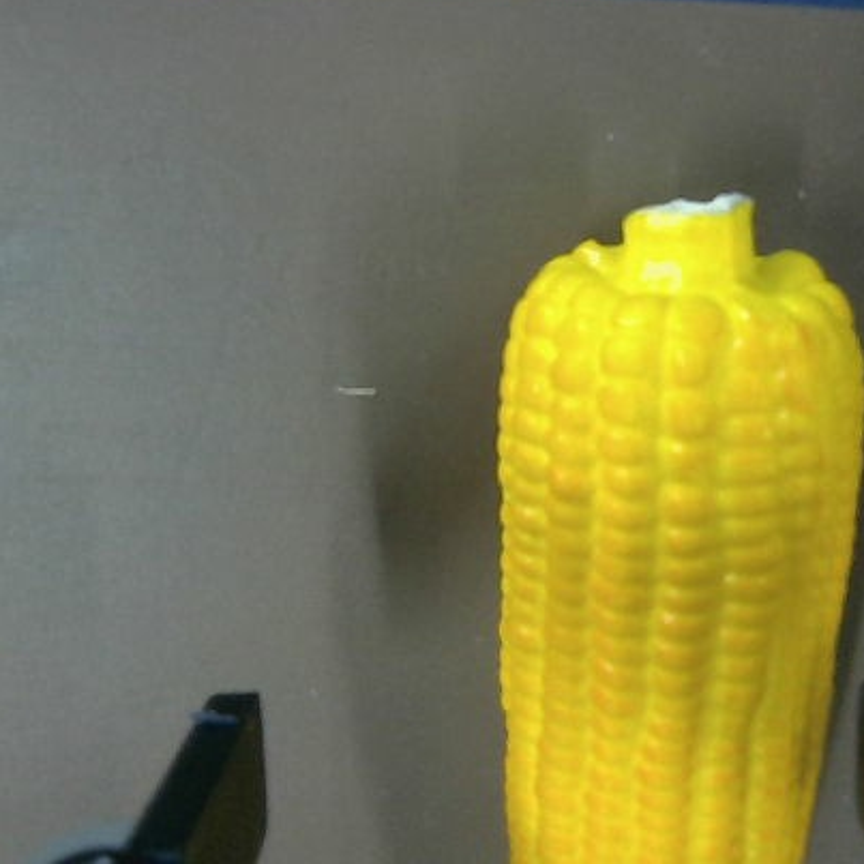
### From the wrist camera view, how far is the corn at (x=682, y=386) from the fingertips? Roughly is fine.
around 7 centimeters

